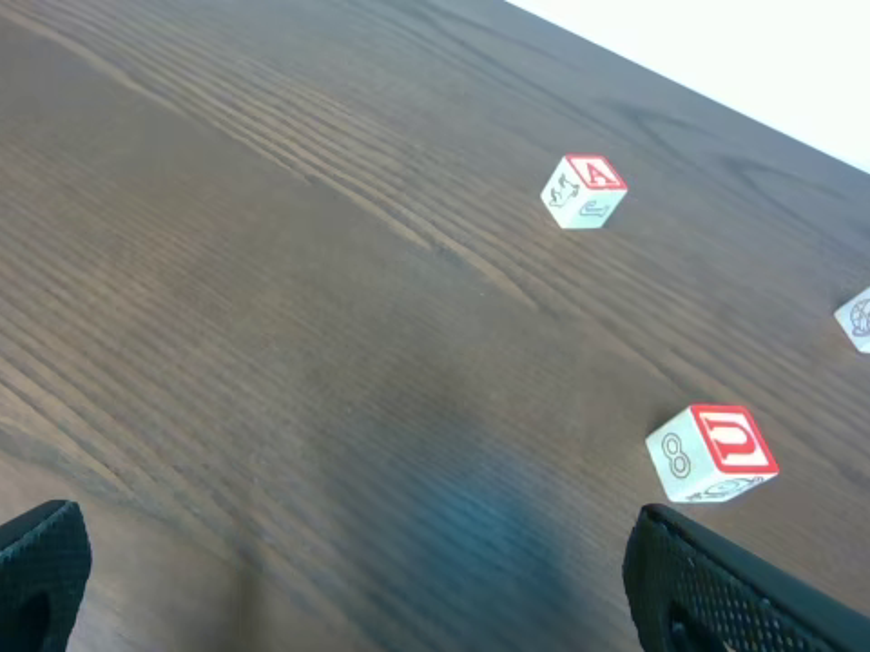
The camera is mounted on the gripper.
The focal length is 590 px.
Question: The block near (707, 450) width?
Answer: The block near (707, 450): about 43 mm.

Question: Need depth of the block near (707, 450) from the camera.
Answer: I'd say 230 mm.

